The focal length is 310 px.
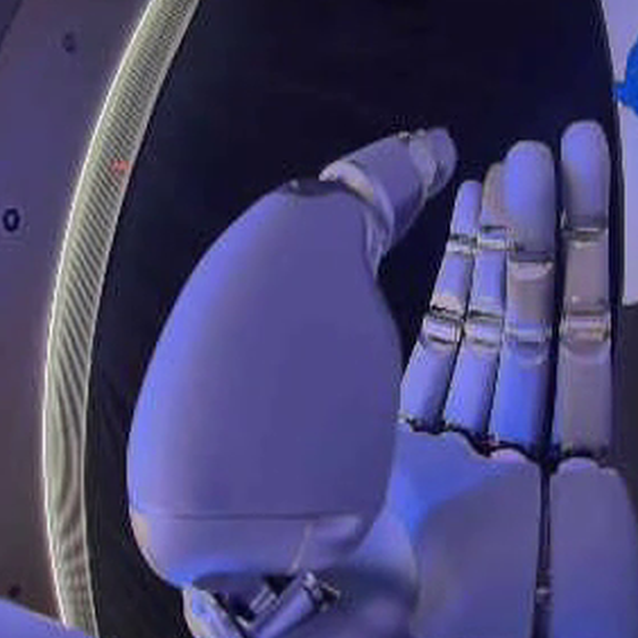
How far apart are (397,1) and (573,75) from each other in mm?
583

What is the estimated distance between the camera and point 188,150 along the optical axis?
1.200 meters

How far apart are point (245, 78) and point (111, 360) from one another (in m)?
1.229

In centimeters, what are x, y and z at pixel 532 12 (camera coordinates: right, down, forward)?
(56.1, -65.3, 50.2)

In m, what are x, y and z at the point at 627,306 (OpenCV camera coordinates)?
(0.255, 0.005, 0.170)

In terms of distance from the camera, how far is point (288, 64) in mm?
934

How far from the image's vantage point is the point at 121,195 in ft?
4.708

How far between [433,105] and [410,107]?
6.2 cm

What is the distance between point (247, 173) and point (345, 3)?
0.599m

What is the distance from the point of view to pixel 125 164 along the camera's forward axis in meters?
1.451

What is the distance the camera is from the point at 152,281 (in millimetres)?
1240

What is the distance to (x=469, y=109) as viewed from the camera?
1.987 feet

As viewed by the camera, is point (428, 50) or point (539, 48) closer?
point (539, 48)

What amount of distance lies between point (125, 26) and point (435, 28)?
1866 millimetres

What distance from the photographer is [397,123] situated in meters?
0.705

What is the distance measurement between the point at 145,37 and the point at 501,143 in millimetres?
2110

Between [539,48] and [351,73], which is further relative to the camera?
[351,73]

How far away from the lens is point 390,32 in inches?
28.62

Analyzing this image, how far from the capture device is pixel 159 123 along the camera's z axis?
1411 millimetres

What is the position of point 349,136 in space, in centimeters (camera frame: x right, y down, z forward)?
(7.6, -40.4, 78.1)
